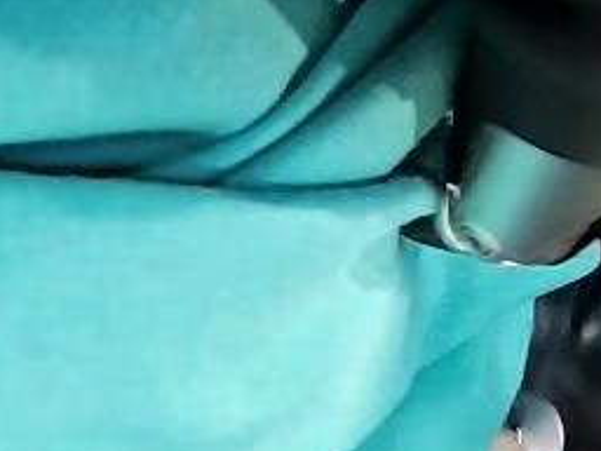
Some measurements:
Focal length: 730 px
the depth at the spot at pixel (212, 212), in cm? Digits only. 7.4
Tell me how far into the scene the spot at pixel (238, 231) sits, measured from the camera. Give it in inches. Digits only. 3.0
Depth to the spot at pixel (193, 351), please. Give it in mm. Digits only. 80
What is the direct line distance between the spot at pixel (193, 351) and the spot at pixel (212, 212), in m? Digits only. 0.016
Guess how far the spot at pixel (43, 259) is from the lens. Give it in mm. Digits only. 68
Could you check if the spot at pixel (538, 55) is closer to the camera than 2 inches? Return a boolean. False
